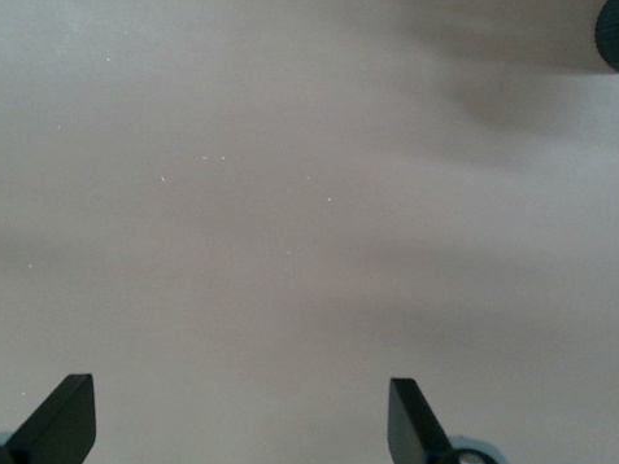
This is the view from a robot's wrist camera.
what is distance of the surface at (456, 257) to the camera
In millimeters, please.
618 mm
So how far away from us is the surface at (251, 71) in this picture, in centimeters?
54.8 cm
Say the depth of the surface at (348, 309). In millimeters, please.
625 mm
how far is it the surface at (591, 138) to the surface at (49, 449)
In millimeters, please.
634 mm
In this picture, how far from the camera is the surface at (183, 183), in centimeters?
57.3 cm
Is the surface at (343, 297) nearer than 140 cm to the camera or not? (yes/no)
yes
